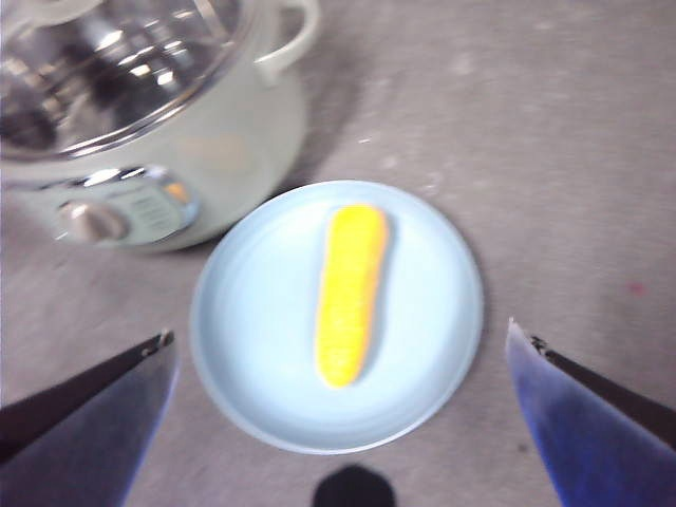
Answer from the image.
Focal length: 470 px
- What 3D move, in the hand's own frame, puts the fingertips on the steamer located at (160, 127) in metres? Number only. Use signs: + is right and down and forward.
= (-0.111, -0.039, +0.179)
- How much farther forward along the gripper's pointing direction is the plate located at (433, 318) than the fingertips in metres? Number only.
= 0.175
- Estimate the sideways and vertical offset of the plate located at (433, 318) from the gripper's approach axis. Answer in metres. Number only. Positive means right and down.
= (+0.061, +0.090)
